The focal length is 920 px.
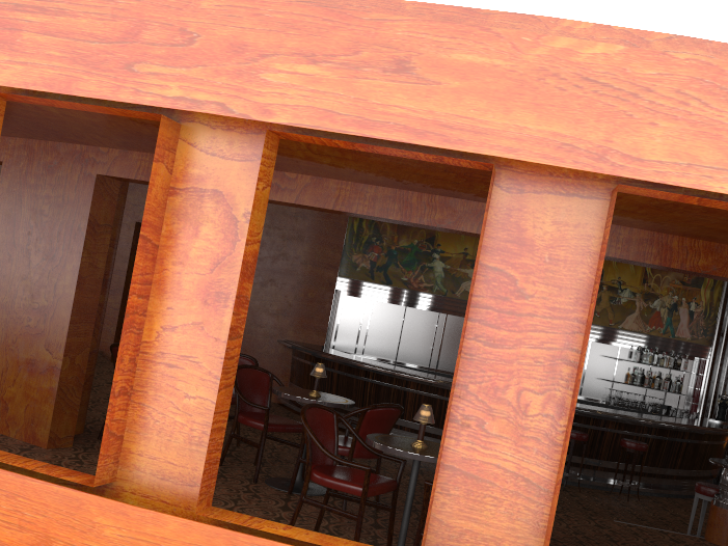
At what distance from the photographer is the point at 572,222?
10.9ft

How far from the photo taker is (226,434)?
8752 millimetres

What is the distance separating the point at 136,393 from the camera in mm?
3617

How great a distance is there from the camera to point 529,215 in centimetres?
335

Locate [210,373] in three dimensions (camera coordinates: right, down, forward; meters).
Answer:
(-0.59, 0.39, 3.55)

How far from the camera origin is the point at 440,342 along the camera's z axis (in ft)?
50.6

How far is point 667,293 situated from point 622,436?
368 centimetres

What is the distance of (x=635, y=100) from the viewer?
122 inches

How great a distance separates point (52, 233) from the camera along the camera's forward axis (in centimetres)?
689

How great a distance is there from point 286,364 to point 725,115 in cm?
1232

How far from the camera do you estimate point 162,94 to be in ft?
11.3

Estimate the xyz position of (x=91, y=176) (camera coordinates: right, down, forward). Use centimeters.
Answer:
(-199, -70, 677)

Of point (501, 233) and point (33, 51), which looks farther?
point (33, 51)

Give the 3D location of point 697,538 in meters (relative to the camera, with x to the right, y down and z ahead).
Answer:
(2.92, 2.32, 7.97)

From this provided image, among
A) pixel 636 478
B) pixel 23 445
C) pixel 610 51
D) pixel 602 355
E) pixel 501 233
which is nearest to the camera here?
pixel 610 51

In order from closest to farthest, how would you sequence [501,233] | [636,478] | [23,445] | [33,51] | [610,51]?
[610,51], [501,233], [33,51], [23,445], [636,478]

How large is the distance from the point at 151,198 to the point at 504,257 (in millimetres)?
1351

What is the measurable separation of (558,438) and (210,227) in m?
1.54

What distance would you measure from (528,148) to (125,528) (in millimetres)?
1989

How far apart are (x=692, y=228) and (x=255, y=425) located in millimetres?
3493

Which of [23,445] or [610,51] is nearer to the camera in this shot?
[610,51]

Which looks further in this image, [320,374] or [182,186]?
[320,374]

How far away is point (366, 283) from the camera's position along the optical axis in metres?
15.2
